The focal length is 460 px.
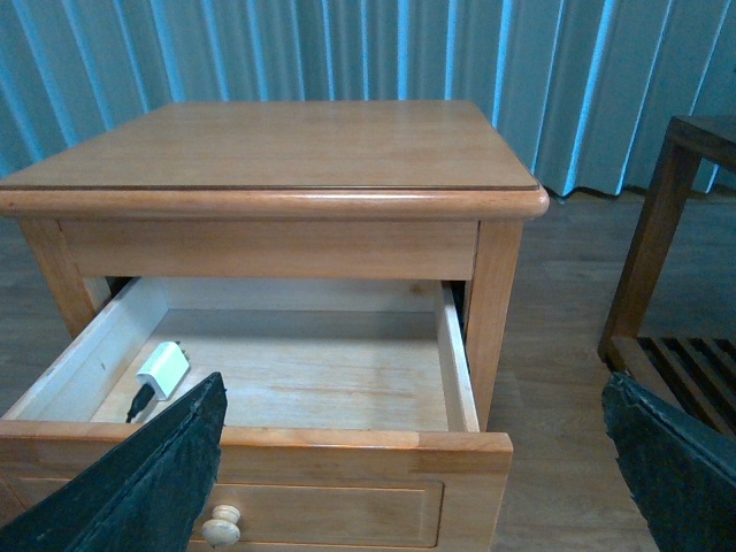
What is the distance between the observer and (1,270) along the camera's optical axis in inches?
49.36

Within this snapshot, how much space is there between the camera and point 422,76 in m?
1.534

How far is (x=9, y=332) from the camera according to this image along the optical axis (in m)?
1.010

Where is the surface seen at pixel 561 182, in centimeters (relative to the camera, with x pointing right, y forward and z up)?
(72.7, 171.9, 37.6)

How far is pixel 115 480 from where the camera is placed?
0.068 metres

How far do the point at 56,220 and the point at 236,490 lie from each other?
0.964ft

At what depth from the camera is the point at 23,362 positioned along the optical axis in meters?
0.925

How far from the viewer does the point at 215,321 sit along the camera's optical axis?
55.2cm

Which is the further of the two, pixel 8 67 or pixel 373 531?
pixel 8 67

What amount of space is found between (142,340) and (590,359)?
83.0cm

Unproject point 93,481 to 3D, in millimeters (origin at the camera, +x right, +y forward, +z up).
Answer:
(-41, 68, -30)

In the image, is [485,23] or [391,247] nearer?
[391,247]

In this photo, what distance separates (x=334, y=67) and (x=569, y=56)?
31.07 inches

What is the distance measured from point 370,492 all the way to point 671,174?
712mm

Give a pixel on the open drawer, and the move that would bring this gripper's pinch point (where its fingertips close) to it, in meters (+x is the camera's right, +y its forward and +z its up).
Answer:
[459, 366], offset (0.067, 0.281, -0.048)

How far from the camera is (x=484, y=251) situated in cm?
40.5

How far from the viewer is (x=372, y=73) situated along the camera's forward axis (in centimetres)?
152.1
